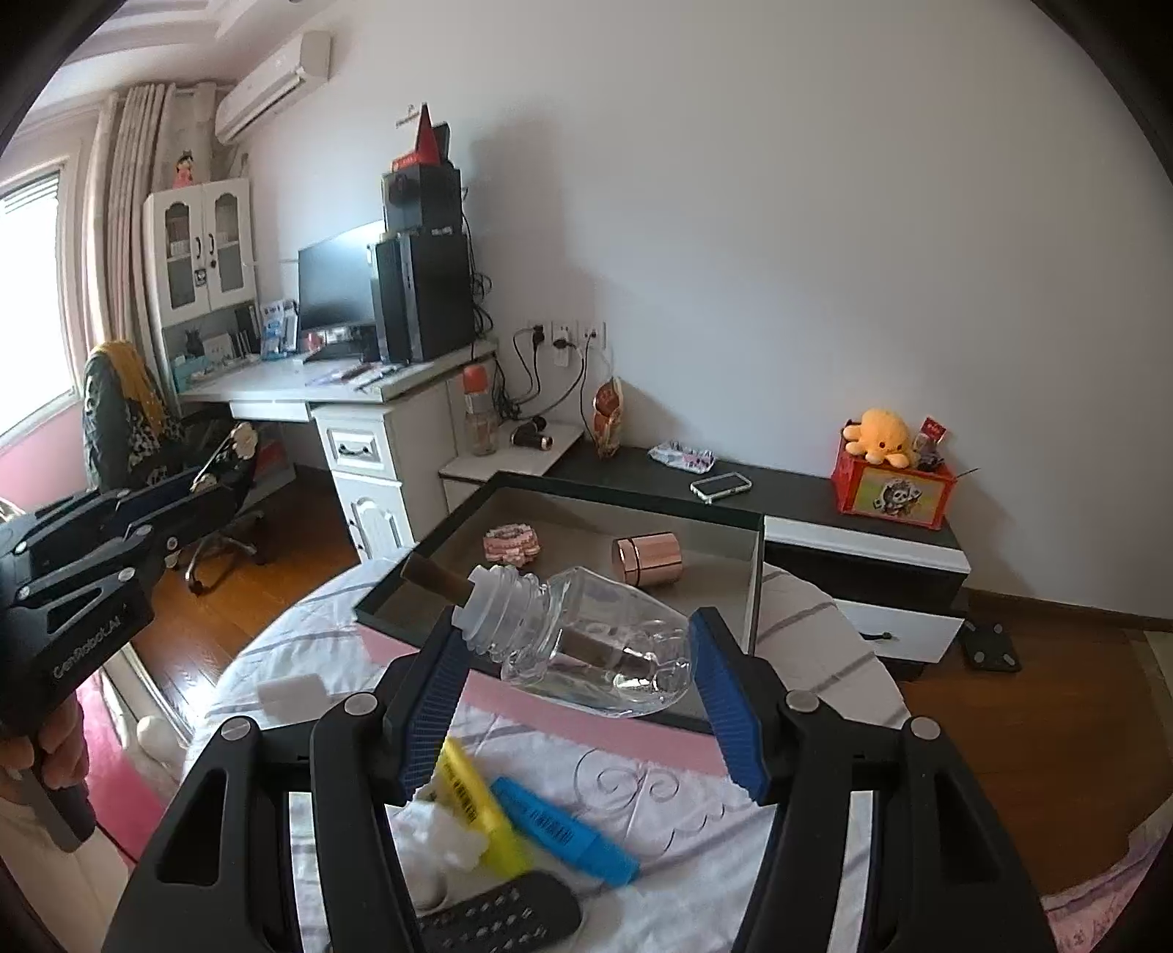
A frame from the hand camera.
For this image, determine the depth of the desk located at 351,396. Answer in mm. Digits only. 988
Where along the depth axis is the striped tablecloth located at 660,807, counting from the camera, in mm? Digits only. 218
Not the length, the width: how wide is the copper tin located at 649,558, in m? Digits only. 0.057
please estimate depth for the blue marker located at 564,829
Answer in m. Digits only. 0.199
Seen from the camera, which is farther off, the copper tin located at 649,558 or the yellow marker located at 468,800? copper tin
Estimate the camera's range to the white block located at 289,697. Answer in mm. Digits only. 236
